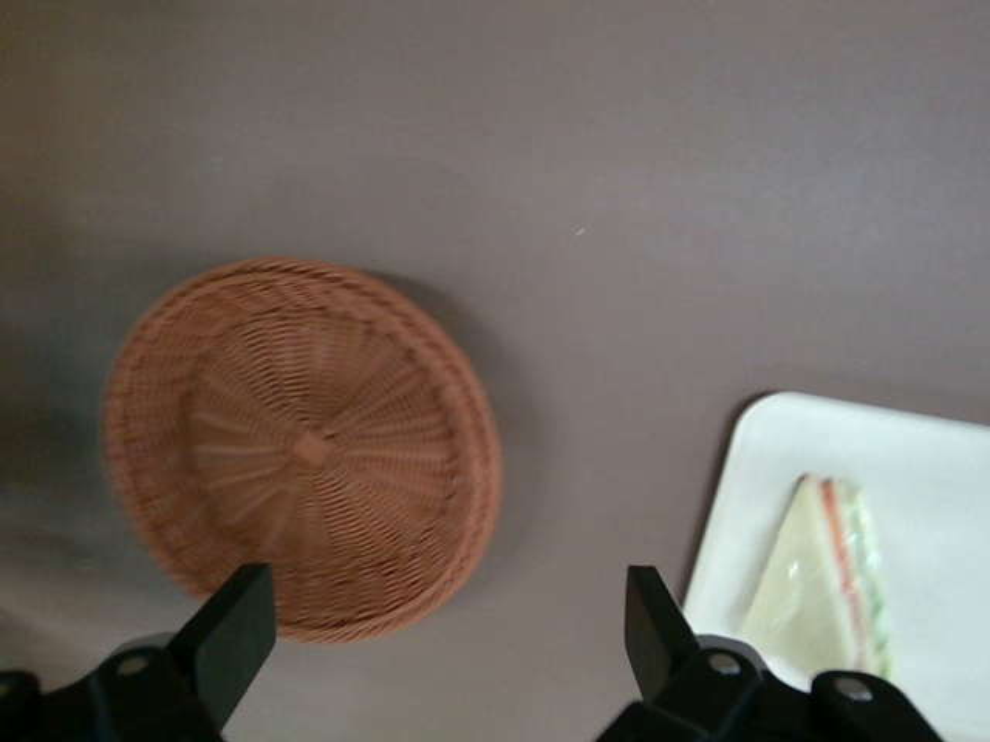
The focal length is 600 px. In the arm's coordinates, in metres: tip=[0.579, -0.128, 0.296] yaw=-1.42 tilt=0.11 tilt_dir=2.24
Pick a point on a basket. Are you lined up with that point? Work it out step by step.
Basket: at (302, 449)
Going straight down, the gripper lands at: (519, 362)
Offset right in the image ≈ -0.168 m
Offset up in the image ≈ -0.067 m
Image right, in the arm's axes = (cos(yaw), sin(yaw)) = (cos(-1.42), sin(-1.42)) = (0.150, -0.989)
Image up, in the arm's axes = (-sin(yaw), cos(yaw)) = (0.989, 0.150)
Move = offset right × image right + offset up × image up = -0.168 × (0.150, -0.989) + (-0.067) × (0.989, 0.150) = (-0.091, 0.156) m
New position = tip + move = (0.579, -0.128) + (-0.091, 0.156) = (0.488, 0.028) m
Length of the move = √((-0.091)² + 0.156²) = 0.181 m
Lined up (within 0.02 m)? 0.181 ≥ 0.02, so no
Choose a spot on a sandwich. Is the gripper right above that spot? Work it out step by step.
Sandwich: at (826, 578)
Going straight down, the gripper lands at: (519, 362)
Offset right in the image ≈ 0.240 m
Offset up in the image ≈ -0.172 m
Image right, in the arm's axes = (cos(yaw), sin(yaw)) = (cos(-1.42), sin(-1.42)) = (0.150, -0.989)
Image up, in the arm's axes = (-sin(yaw), cos(yaw)) = (0.989, 0.150)
Move = offset right × image right + offset up × image up = 0.240 × (0.150, -0.989) + (-0.172) × (0.989, 0.150) = (-0.134, -0.263) m
New position = tip + move = (0.579, -0.128) + (-0.134, -0.263) = (0.445, -0.391) m
Length of the move = √((-0.134)² + (-0.263)²) = 0.295 m
Lined up (within 0.02 m)? 0.295 ≥ 0.02, so no
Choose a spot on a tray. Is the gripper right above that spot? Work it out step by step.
Tray: at (928, 464)
Going straight down, the gripper lands at: (519, 362)
Offset right in the image ≈ 0.302 m
Offset up in the image ≈ -0.075 m
Image right, in the arm's axes = (cos(yaw), sin(yaw)) = (cos(-1.42), sin(-1.42)) = (0.150, -0.989)
Image up, in the arm's axes = (-sin(yaw), cos(yaw)) = (0.989, 0.150)
Move = offset right × image right + offset up × image up = 0.302 × (0.150, -0.989) + (-0.075) × (0.989, 0.150) = (-0.029, -0.310) m
New position = tip + move = (0.579, -0.128) + (-0.029, -0.310) = (0.550, -0.438) m
Length of the move = √((-0.029)² + (-0.310)²) = 0.311 m
Lined up (within 0.02 m)? 0.311 ≥ 0.02, so no
